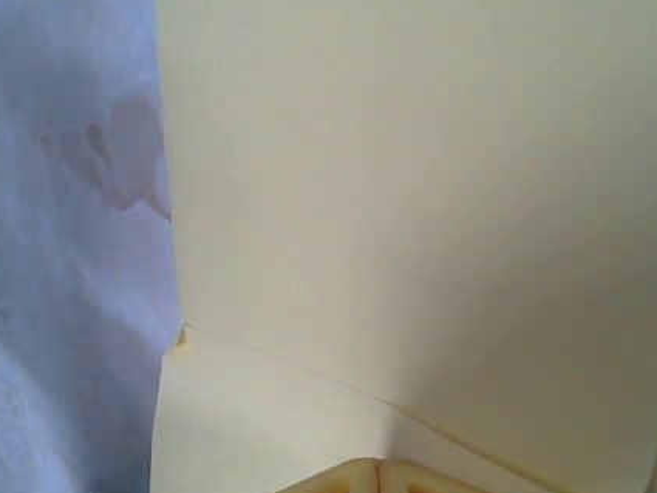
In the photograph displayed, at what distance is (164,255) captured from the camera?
13.8 centimetres

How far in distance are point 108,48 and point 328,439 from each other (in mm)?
98

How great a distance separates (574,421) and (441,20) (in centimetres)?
4.9

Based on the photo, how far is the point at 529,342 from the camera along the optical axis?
7.0cm

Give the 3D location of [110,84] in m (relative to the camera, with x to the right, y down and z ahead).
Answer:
(-0.049, -0.037, 0.143)

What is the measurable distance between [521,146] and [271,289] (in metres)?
0.056

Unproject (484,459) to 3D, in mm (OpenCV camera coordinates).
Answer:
(21, 28, 78)

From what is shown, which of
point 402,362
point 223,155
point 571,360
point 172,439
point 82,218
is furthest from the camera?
point 82,218

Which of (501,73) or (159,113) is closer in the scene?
(501,73)

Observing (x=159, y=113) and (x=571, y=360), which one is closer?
(x=571, y=360)

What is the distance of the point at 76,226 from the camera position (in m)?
0.176

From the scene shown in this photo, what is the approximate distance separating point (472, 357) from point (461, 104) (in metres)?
0.032

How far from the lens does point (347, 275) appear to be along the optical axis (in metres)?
0.093

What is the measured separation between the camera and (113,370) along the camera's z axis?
0.175 m

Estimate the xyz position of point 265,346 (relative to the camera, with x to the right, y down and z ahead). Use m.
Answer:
(-0.011, 0.018, 0.112)

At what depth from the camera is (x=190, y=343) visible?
0.433 ft

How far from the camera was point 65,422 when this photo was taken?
0.731 feet

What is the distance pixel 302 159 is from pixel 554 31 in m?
0.045

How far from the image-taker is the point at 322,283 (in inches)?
3.84

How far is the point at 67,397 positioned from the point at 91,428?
0.068ft

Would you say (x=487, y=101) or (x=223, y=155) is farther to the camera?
(x=223, y=155)

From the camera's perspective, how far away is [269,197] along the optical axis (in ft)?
0.341

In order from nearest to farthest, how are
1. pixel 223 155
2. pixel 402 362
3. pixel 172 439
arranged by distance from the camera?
pixel 402 362, pixel 223 155, pixel 172 439
